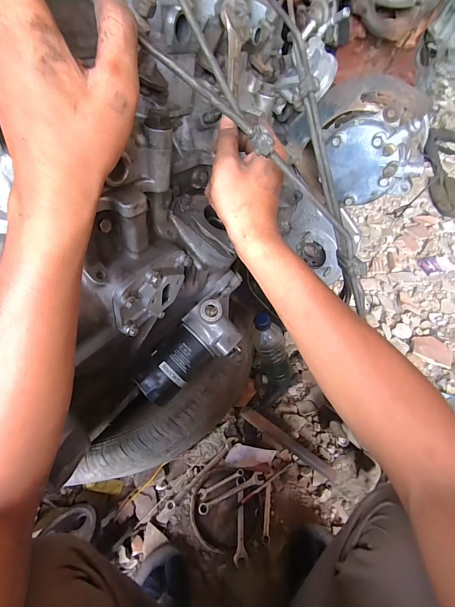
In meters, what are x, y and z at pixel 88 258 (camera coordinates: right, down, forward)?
(-0.142, -0.046, 0.305)

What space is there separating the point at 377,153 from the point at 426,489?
0.38 metres

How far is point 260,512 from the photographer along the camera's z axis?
1.910ft

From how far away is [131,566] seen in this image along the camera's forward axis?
524mm

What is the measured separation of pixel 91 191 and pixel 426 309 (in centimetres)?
98.4

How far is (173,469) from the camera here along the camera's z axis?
0.61 meters

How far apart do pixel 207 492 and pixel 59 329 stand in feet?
1.73

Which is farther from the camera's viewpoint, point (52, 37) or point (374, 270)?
point (374, 270)

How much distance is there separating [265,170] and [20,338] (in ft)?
0.76

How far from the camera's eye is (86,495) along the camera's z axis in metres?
0.58

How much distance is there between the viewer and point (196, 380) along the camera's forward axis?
21.54 inches

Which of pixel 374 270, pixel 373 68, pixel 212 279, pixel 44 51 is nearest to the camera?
pixel 44 51

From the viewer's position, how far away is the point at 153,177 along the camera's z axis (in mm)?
322

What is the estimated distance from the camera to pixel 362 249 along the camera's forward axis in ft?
3.34

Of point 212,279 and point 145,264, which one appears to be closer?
point 145,264

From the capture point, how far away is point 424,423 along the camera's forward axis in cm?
22.2

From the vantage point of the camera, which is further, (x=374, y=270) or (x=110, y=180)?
(x=374, y=270)

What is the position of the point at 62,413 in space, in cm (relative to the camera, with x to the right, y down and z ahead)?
(-13.1, 8.8, 23.7)

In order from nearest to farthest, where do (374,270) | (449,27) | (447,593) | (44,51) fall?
(44,51) → (447,593) → (374,270) → (449,27)

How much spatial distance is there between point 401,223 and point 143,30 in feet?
3.58

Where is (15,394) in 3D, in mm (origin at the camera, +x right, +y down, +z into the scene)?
(-142, 61, 200)

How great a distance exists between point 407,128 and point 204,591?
76.8cm

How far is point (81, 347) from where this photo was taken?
14.82 inches
